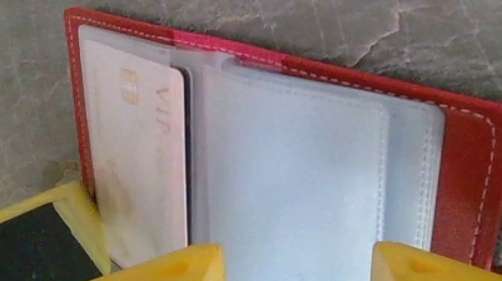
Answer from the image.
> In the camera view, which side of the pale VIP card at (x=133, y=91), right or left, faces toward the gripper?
right
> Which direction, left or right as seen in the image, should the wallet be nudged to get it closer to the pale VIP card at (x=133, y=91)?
left
